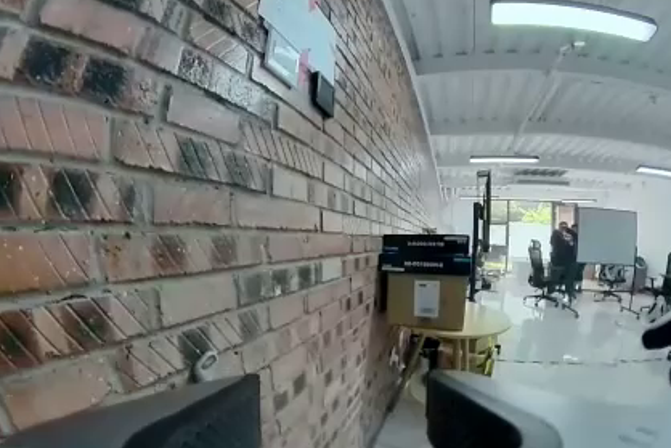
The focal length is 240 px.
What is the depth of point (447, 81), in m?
2.195
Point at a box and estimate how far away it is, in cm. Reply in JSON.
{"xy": [432, 301], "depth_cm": 91.8}
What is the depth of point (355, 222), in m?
0.744
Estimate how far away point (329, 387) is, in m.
0.625
